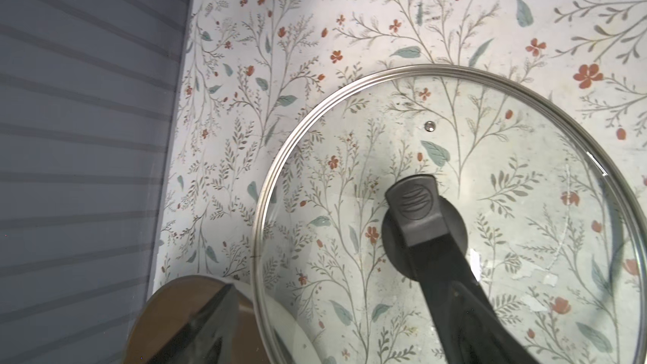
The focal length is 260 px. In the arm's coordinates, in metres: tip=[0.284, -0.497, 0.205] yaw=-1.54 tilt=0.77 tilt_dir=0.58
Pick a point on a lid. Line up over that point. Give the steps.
Lid: pixel (556, 245)
Going straight down, the gripper lands at: (401, 251)
Error right in the image ≈ 0.104 m
Error up in the image ≈ -0.005 m (as if seen from straight overhead; perspective puts the point's pixel above the landing spot)
Image right, in the arm's axes = (cos(yaw), sin(yaw)) = (cos(-1.54), sin(-1.54)) = (0.031, -1.000)
Image up, in the arm's axes = (-sin(yaw), cos(yaw)) = (1.000, 0.031)
Move = error right × image right + error up × image up = 0.104 × (0.031, -1.000) + (-0.005) × (1.000, 0.031) = (-0.002, -0.104) m
Goal = tip + move = (0.284, -0.497) + (-0.002, -0.104) = (0.282, -0.601) m
Length of the move = √((-0.002)² + (-0.104)²) = 0.104 m
Lined up before moving (within 0.02 m)? 0.104 ≥ 0.02, so no
